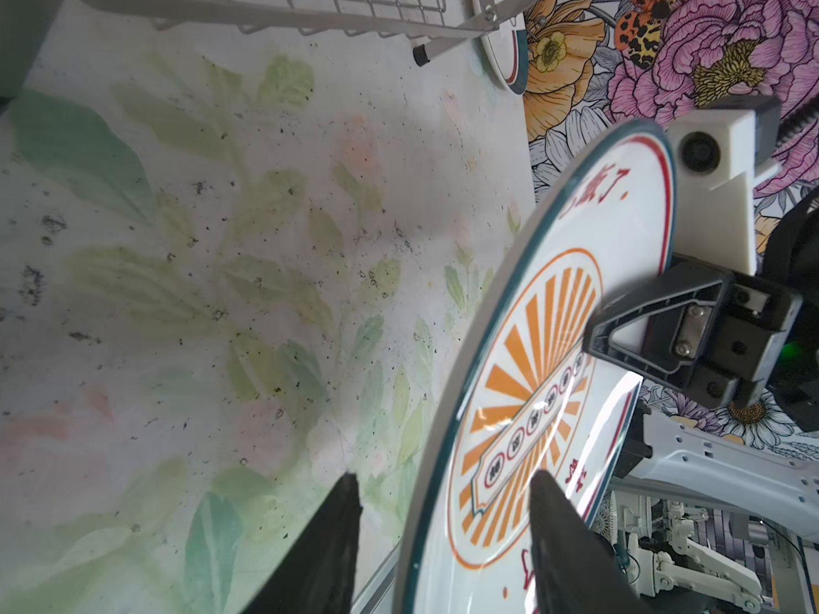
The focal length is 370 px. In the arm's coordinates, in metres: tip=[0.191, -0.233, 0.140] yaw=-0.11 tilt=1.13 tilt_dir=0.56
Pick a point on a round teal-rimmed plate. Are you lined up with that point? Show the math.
Round teal-rimmed plate: at (536, 407)
Going straight down, the gripper lands at: (450, 495)
Gap right in the picture ≈ 0.057 m
Gap up in the picture ≈ 0.011 m
Picture right, in the arm's axes = (cos(yaw), sin(yaw)) = (cos(-0.11), sin(-0.11)) = (0.994, -0.110)
Picture up, in the arm's axes = (-sin(yaw), cos(yaw)) = (0.110, 0.994)
Move = gap right * picture right + gap up * picture up = 0.057 * (0.994, -0.110) + 0.011 * (0.110, 0.994) = (0.058, 0.005) m
Goal = tip + move = (0.191, -0.233) + (0.058, 0.005) = (0.249, -0.228) m
Length of the move = sqrt(0.058^2 + 0.005^2) = 0.058 m
Lined up (within 0.02 m)? 0.058 >= 0.02, so no
